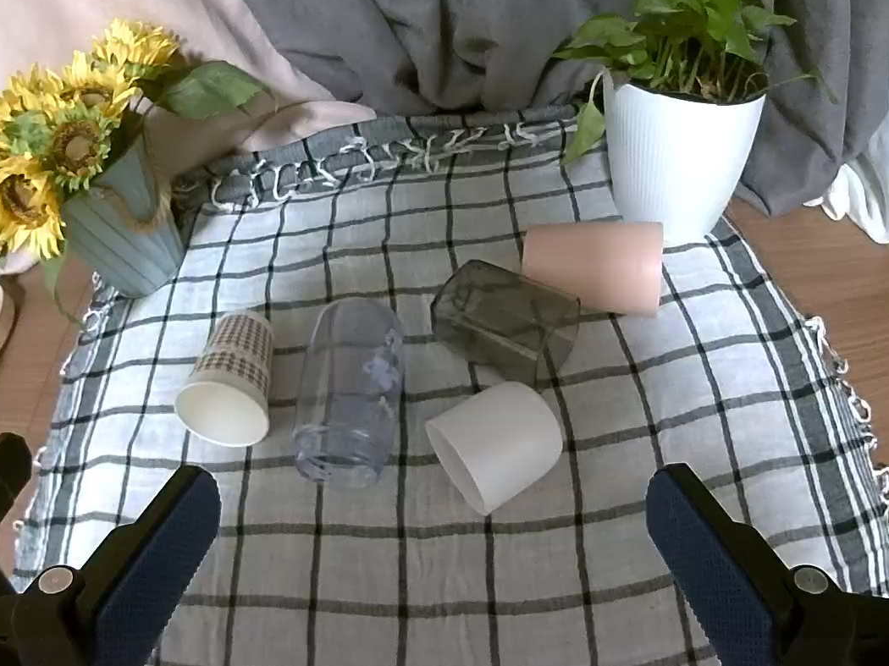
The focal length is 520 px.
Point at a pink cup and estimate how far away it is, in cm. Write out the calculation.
Location: (604, 266)
Edge pixels: (590, 309), (593, 222)
Apparent span = √((593 - 590)² + (309 - 222)²) = 87 px
Physical span ≈ 6.5 cm
Distance from the camera = focal length × physical span / apparent span = 520 × 6.5 / 87 = 38.9 cm
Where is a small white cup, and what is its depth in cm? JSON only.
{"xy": [223, 396], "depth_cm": 34.1}
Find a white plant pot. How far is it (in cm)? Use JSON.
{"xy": [676, 156], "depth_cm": 36.0}
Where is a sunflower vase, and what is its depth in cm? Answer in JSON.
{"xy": [120, 224], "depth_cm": 43.3}
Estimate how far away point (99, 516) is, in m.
0.350
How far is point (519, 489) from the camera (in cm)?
29.3
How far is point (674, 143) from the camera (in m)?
0.350
